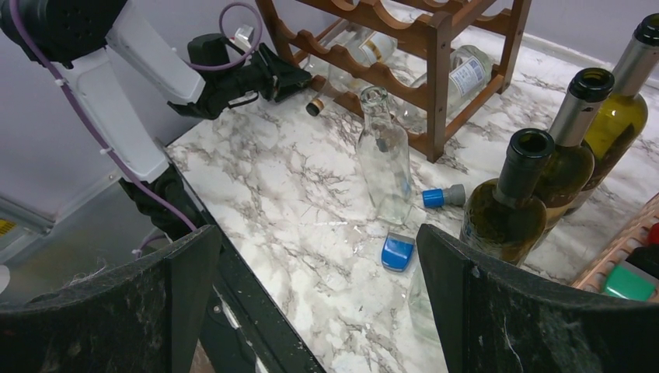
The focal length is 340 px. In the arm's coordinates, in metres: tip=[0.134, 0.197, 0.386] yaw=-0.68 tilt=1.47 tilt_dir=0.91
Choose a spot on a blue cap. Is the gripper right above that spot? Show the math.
Blue cap: at (399, 244)
Spot straight below the gripper: (390, 355)
Error right in the picture ≈ 0.028 m
Error up in the picture ≈ 0.148 m
Picture right, in the arm's axes = (cos(yaw), sin(yaw)) = (cos(-0.68), sin(-0.68)) = (0.778, -0.629)
Picture up, in the arm's axes = (-sin(yaw), cos(yaw)) = (0.629, 0.778)
Move = error right × picture right + error up × picture up = 0.028 × (0.778, -0.629) + 0.148 × (0.629, 0.778) = (0.115, 0.098) m
Target = tip + move = (0.134, 0.197) + (0.115, 0.098) = (0.249, 0.295) m
Length of the move = √(0.115² + 0.098²) = 0.151 m
Lined up (within 0.02 m)? 0.151 ≥ 0.02, so no
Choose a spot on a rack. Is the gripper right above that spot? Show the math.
Rack: at (427, 35)
Spot straight below the gripper: (390, 355)
Error right in the picture ≈ 0.096 m
Error up in the picture ≈ 0.306 m
Picture right, in the arm's axes = (cos(yaw), sin(yaw)) = (cos(-0.68), sin(-0.68)) = (0.778, -0.629)
Picture up, in the arm's axes = (-sin(yaw), cos(yaw)) = (0.629, 0.778)
Move = error right × picture right + error up × picture up = 0.096 × (0.778, -0.629) + 0.306 × (0.629, 0.778) = (0.267, 0.178) m
Target = tip + move = (0.134, 0.197) + (0.267, 0.178) = (0.401, 0.375) m
Length of the move = √(0.267² + 0.178²) = 0.321 m
Lined up (within 0.02 m)? 0.321 ≥ 0.02, so no
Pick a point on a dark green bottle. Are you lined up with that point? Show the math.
Dark green bottle: at (566, 174)
Spot straight below the gripper: (390, 355)
Error right in the picture ≈ 0.199 m
Error up in the picture ≈ 0.125 m
Picture right, in the arm's axes = (cos(yaw), sin(yaw)) = (cos(-0.68), sin(-0.68)) = (0.778, -0.629)
Picture up, in the arm's axes = (-sin(yaw), cos(yaw)) = (0.629, 0.778)
Move = error right × picture right + error up × picture up = 0.199 × (0.778, -0.629) + 0.125 × (0.629, 0.778) = (0.233, -0.028) m
Target = tip + move = (0.134, 0.197) + (0.233, -0.028) = (0.367, 0.169) m
Length of the move = √(0.233² + (-0.028)²) = 0.235 m
Lined up (within 0.02 m)? 0.235 ≥ 0.02, so no
